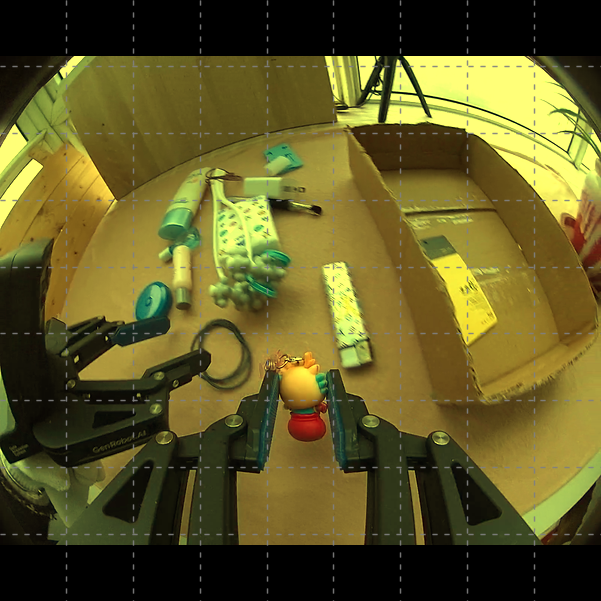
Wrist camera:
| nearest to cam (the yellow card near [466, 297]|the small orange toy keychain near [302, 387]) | small orange toy keychain |
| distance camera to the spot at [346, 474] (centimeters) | 12.7 |
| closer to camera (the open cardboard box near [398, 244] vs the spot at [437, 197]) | open cardboard box near [398, 244] |
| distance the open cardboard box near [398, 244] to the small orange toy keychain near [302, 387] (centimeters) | 11.0 |
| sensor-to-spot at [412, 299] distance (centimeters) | 14.3 |
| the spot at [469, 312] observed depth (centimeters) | 13.9 |
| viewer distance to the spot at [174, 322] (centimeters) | 19.8 |
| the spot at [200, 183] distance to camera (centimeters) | 24.7 |
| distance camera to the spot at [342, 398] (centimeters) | 9.3 |
